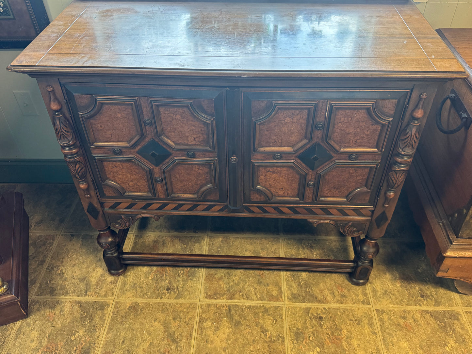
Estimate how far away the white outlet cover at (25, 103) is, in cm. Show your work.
Endpoints: (13, 91), (37, 114)
Physical span ≈ 18.0 cm
Span in pixels = √((37 − 13)² + (114 − 91)²) = 33 px
Focal length ≈ 360 px
Distance = focal length × physical span / span in pixels = 360 × 18.0 / 33 = 196.4 cm
